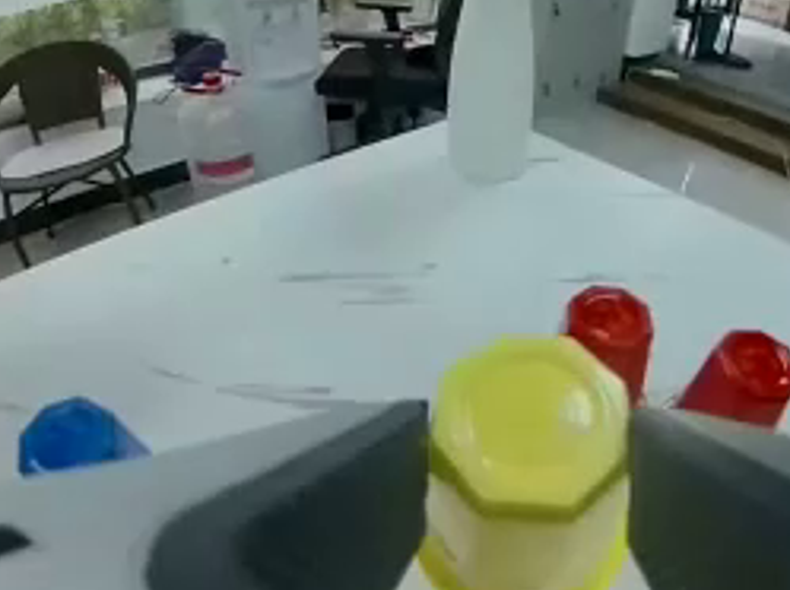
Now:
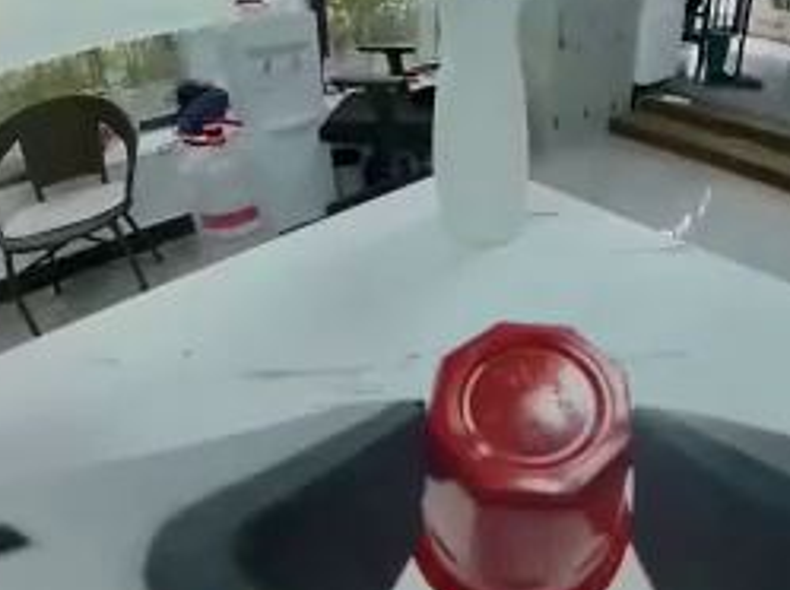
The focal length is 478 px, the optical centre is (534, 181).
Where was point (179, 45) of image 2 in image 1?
out of view
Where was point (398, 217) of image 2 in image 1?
[402, 158]
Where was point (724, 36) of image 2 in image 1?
[717, 15]
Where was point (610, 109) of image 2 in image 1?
[600, 79]
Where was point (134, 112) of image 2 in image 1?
[132, 59]
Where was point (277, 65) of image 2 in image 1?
[277, 17]
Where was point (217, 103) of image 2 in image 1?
[213, 52]
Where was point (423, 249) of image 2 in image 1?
[434, 183]
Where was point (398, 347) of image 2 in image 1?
[416, 261]
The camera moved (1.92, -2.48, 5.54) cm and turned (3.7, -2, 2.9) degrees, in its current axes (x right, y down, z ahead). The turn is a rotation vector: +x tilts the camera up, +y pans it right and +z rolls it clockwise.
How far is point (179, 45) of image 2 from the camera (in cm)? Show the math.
Match in image 1: out of view, so can't triangulate
Depth by eye ≈ 185.1 cm
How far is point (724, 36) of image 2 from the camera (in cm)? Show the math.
Match in image 1: (717, 15)
Lens distortion: too large to triangulate
Depth by eye ≈ 363.0 cm
